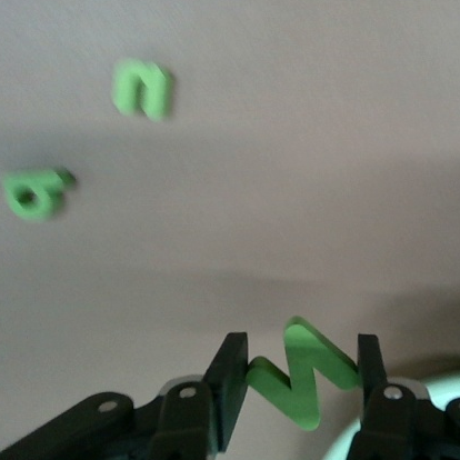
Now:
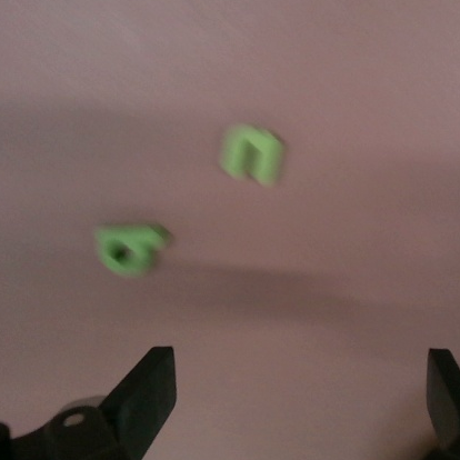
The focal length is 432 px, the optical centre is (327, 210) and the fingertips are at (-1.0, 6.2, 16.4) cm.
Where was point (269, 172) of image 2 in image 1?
[157, 106]
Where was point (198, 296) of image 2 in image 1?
[105, 237]
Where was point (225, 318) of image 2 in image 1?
[132, 259]
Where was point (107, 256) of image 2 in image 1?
[14, 201]
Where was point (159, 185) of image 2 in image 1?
[58, 126]
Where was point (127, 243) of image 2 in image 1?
[32, 188]
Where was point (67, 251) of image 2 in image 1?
out of view
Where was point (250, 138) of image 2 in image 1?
[138, 72]
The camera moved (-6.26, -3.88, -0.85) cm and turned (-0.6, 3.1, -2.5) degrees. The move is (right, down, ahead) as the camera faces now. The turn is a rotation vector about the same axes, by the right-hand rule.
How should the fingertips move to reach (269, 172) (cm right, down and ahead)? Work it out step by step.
Match in image 1: (157, 106)
Lens distortion: small
Corrected for the turn = (157, 106) rotated by (0.6, -3.1, 2.5) degrees = (134, 91)
Shift in x = 134 - 269 = -135 px
Pixels from centre = 134 - 327 = -193 px
Depth = (focal length * move right - pixels from centre * move ahead) / shift = (432 * (-6.26) - (-193) * (-0.85)) / (-135) = (-2704.32 - 164.05) / (-135) = -2868.37 / (-135) = 21.2 cm
Right of the camera = (x - centre x) * depth / focal length = (269 - 327) * 21.2 / 432 = -2.8 cm
Down from the camera = (y - centre y) * depth / focal length = (172 - 210) * 21.2 / 432 = -1.9 cm
Offset = (right, down, depth) - fingertips = (-2.8, -1.9, 21.2) - (-1.0, 6.2, 16.4) = (-1.8, -8.1, 4.8) cm
If I closed now, would that point be between the fingertips? no
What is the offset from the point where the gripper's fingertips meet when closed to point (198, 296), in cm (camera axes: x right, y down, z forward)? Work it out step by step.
Match in image 1: (105, 237)
Lens distortion: small
Corrected for the turn = (105, 237) rotated by (0.6, -3.1, 2.5) degrees = (74, 223)
Shift in x = 74 - 198 = -124 px
Pixels from centre = 74 - 327 = -253 px
Depth = (focal length * move right - pixels from centre * move ahead) / shift = (432 * (-6.26) - (-253) * (-0.85)) / (-124) = (-2704.32 - 215.05) / (-124) = -2919.37 / (-124) = 23.5 cm
Right of the camera = (x - centre x) * depth / focal length = (198 - 327) * 23.5 / 432 = -7.0 cm
Down from the camera = (y - centre y) * depth / focal length = (296 - 210) * 23.5 / 432 = 4.7 cm
Offset = (right, down, depth) - fingertips = (-7.0, 4.7, 23.5) - (-1.0, 6.2, 16.4) = (-6.0, -1.5, 7.1) cm
If I closed now, would that point be between the fingertips? no
